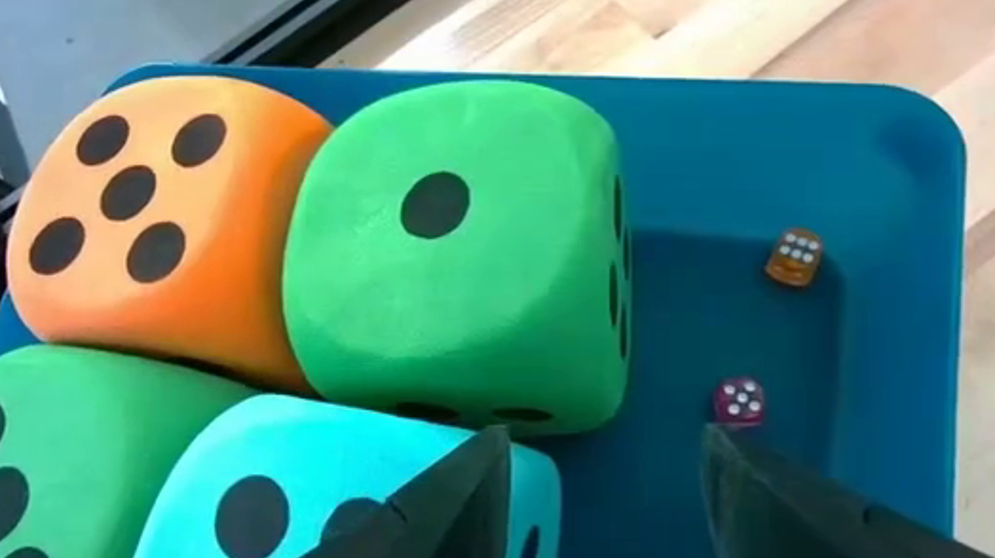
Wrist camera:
In the camera view, which side of the orange cube at (796, 257), right or left, faces toward the gripper? Format: JSON
Answer: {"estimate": "left"}
Suppose an object were set at the exact midpoint of the orange-red die at (154, 211) and the green cube at (458, 266). Would it show up left of the orange-red die at (154, 211) in the image? Format: JSON
Answer: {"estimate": "no"}
If the gripper slid straight sideways into the orange cube at (796, 257), which side of the orange cube at (796, 257), as the camera sees it, would take the hit, right or left? Format: JSON
Answer: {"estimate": "left"}
Would a leftward sideways sweep of the gripper, in the camera's view, be the direction that could clip the orange-red die at (154, 211)? Format: JSON
Answer: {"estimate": "yes"}
After mirroring the image top-to-bottom, is the blue tray at (758, 156) on the right or left side? Format: JSON
Answer: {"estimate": "right"}
